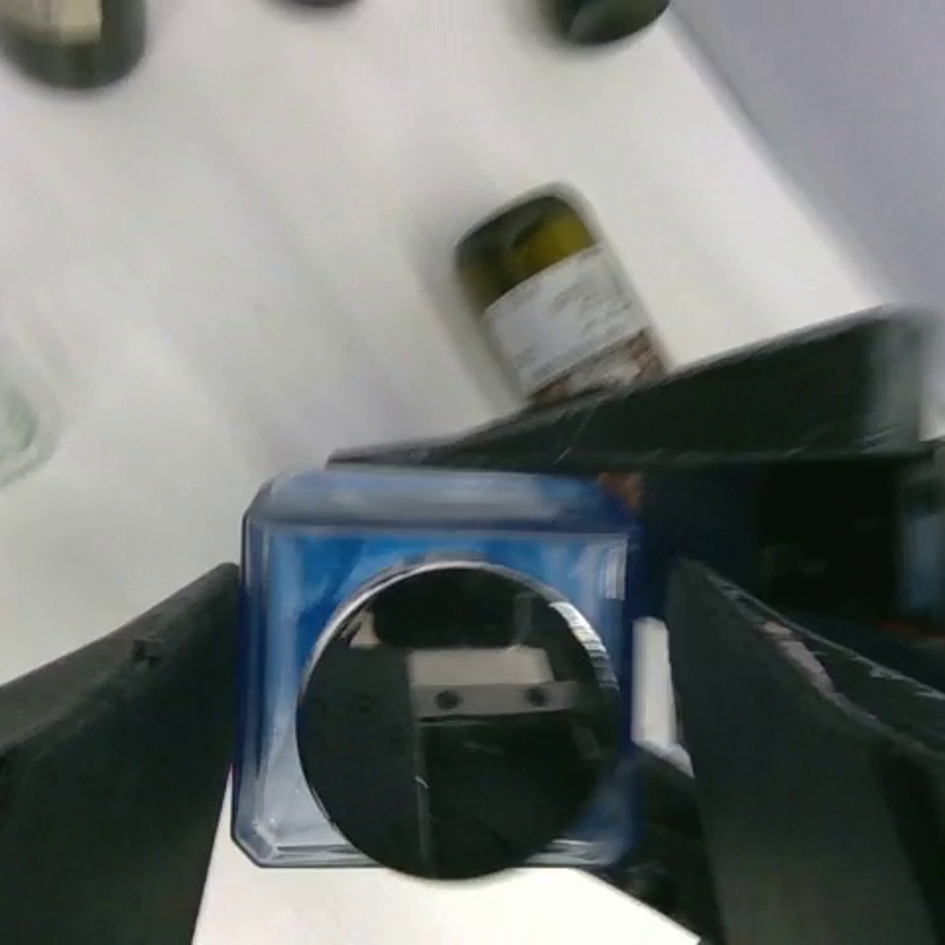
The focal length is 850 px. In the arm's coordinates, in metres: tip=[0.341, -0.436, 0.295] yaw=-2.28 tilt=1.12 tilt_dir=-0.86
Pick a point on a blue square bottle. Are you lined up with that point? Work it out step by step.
Blue square bottle: at (436, 579)
Spot straight below the gripper: (459, 581)
Offset right in the picture: about -0.010 m
Offset up in the picture: about -0.002 m
Picture right, in the arm's axes = (cos(yaw), sin(yaw)) = (cos(-2.28), sin(-2.28)) = (-0.651, -0.759)
Picture up, in the arm's axes = (-sin(yaw), cos(yaw)) = (0.759, -0.651)
Move = offset right * picture right + offset up * picture up = -0.010 * (-0.651, -0.759) + (-0.002) * (0.759, -0.651) = (0.005, 0.009) m
Target = tip + move = (0.341, -0.436) + (0.005, 0.009) = (0.346, -0.427) m
Length of the move = sqrt(0.005^2 + 0.009^2) = 0.010 m
Lined up (within 0.02 m)? 0.010 < 0.02, so yes
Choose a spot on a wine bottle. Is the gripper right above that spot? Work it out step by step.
Wine bottle: at (546, 286)
Spot straight below the gripper: (459, 581)
Offset right in the picture: about 0.105 m
Offset up in the picture: about 0.157 m
Picture right, in the arm's axes = (cos(yaw), sin(yaw)) = (cos(-2.28), sin(-2.28)) = (-0.651, -0.759)
Picture up, in the arm's axes = (-sin(yaw), cos(yaw)) = (0.759, -0.651)
Move = offset right * picture right + offset up * picture up = 0.105 * (-0.651, -0.759) + 0.157 * (0.759, -0.651) = (0.051, -0.182) m
Target = tip + move = (0.341, -0.436) + (0.051, -0.182) = (0.392, -0.618) m
Length of the move = sqrt(0.051^2 + (-0.182)^2) = 0.189 m
Lined up (within 0.02 m)? 0.189 >= 0.02, so no
